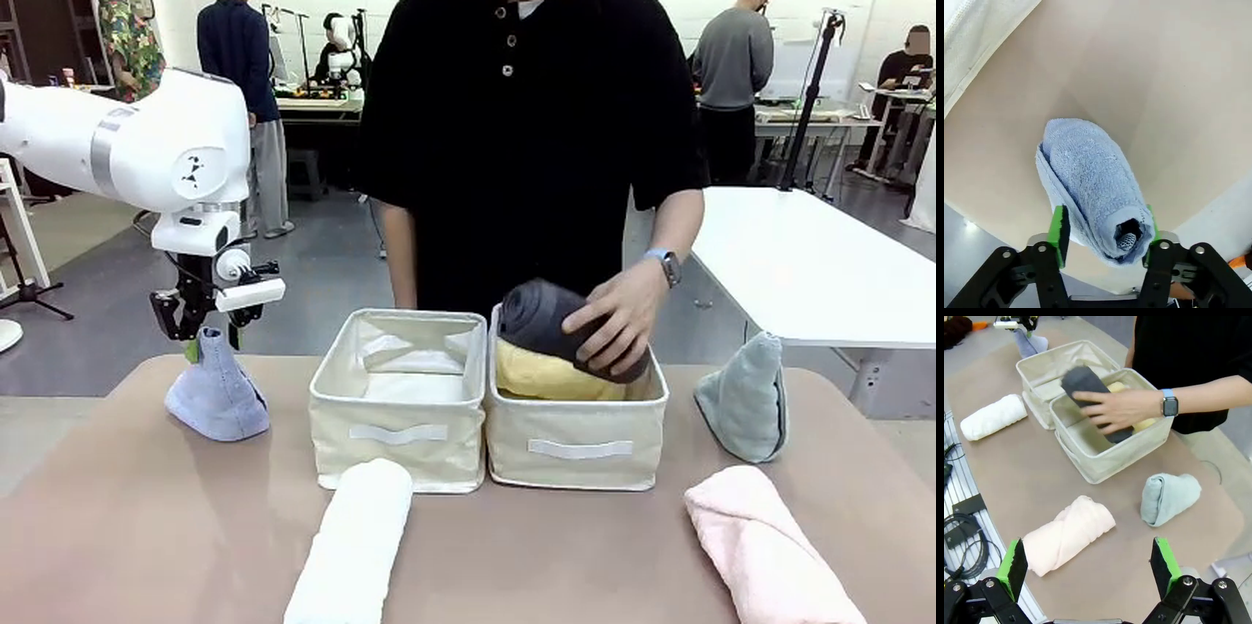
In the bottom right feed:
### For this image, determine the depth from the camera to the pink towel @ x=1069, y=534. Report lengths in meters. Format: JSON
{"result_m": 0.497}

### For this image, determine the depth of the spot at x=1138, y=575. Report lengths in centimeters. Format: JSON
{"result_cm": 52.6}

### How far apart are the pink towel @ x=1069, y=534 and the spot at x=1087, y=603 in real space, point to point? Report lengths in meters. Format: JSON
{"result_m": 0.181}

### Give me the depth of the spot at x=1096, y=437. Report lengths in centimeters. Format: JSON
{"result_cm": 69.4}

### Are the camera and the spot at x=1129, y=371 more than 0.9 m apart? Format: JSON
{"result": false}

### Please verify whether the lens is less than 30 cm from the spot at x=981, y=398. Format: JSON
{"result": false}

